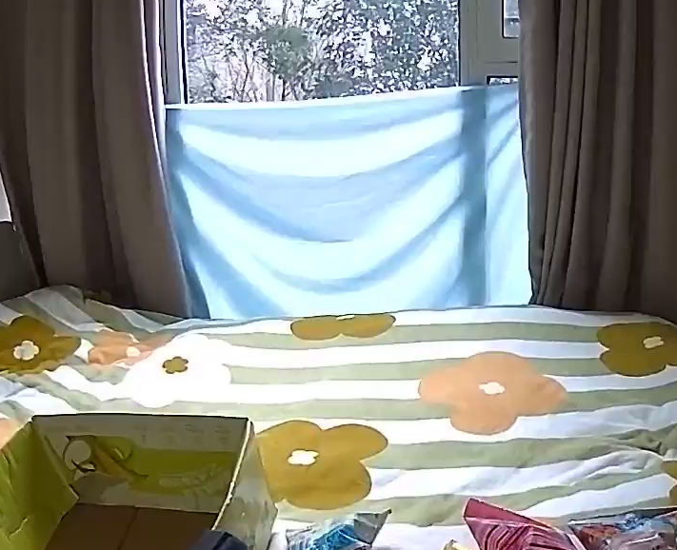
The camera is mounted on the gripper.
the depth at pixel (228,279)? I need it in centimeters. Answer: 186.9 cm, roughly.
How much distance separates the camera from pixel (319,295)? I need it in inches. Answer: It's 71.8 in away.
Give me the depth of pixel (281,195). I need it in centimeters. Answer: Pixel (281,195) sits about 175.4 cm away.
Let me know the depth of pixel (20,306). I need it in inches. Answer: I'd say 60.8 in.
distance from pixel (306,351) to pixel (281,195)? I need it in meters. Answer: Around 0.578 m.
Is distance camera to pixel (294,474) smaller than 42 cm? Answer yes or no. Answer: no
